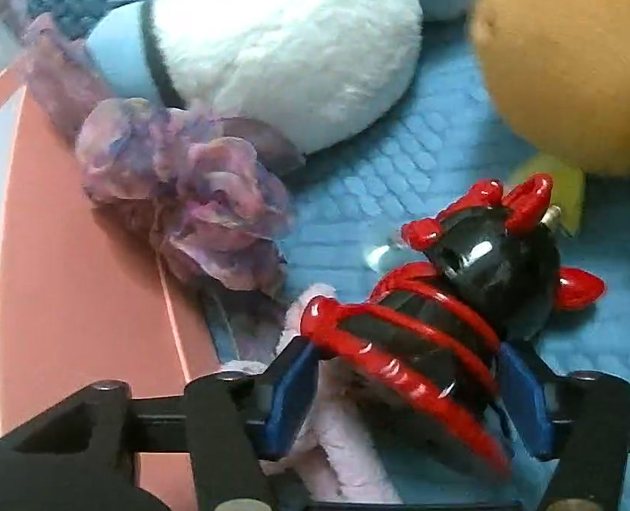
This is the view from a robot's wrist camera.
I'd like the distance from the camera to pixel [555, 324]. ~19.7 cm.
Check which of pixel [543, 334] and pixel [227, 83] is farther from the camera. Pixel [227, 83].
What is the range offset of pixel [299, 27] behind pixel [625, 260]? ~3.5 cm.
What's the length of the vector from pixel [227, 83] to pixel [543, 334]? ~17.0 cm.
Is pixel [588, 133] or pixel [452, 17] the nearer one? Pixel [588, 133].
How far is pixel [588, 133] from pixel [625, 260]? ~7.0 cm.
